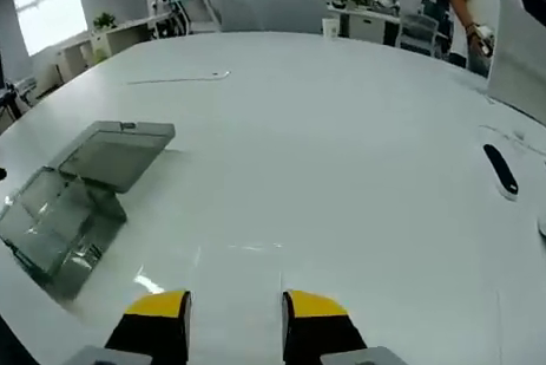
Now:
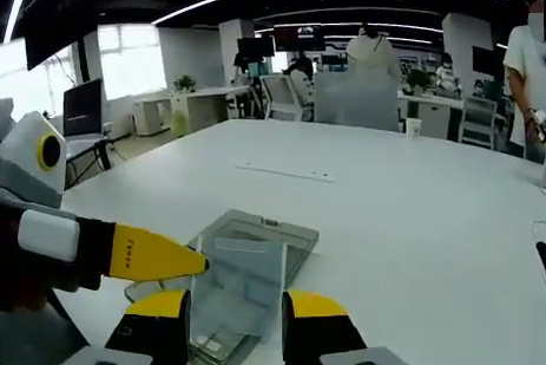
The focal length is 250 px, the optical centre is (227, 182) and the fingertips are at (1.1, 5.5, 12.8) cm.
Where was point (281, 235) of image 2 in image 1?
[138, 137]
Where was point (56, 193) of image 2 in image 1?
out of view
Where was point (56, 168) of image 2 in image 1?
out of view
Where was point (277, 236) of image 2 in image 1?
[135, 139]
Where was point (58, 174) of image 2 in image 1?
out of view
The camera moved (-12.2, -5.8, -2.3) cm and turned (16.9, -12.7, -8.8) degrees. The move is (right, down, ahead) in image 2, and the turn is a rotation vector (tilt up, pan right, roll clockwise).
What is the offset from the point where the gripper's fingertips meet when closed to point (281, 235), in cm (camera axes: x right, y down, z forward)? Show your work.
Same point in image 1: (138, 137)
Lens distortion: small
Corrected for the turn = (138, 137) rotated by (-16.9, 12.7, 8.8) degrees = (200, 204)
Parallax in x = 200 - 281 = -81 px
Pixels from centre = 200 - 227 = -27 px
Depth = (focal length × move right - pixels from centre × move ahead) / parallax = (250 × (-12.2) - (-27) × (-2.3)) / (-81) = (-3050 - 62.1) / (-81) = -3112.1 / (-81) = 38.4 cm
Right of the camera ≈ 8.5 cm
Down from the camera ≈ 8.4 cm
Offset = (right, down, depth) - fingertips = (8.5, 8.4, 38.4) - (1.1, 5.5, 12.8) = (7.4, 2.9, 25.6) cm
Would the fingertips close on that exact spot? no
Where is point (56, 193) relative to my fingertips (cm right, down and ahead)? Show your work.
Same point in image 1: out of view, so can't triangulate
Estimated depth ≈ 15.3 cm
Right of the camera ≈ -12.7 cm
Down from the camera ≈ 0.8 cm
Offset = (right, down, depth) - fingertips = (-12.7, 0.8, 15.3) - (1.1, 5.5, 12.8) = (-13.8, -4.7, 2.5) cm
Would the fingertips close on that exact spot? no
